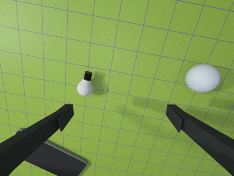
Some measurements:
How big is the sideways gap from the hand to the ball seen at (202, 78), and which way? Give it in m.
Right by 0.105 m.
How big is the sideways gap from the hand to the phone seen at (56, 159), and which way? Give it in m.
Left by 0.131 m.
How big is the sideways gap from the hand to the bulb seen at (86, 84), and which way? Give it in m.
Left by 0.050 m.
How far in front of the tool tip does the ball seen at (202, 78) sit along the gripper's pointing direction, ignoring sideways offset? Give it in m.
0.023 m.
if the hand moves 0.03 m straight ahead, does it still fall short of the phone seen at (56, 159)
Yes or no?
Yes.
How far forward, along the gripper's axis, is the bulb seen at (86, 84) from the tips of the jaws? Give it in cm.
4.2 cm.
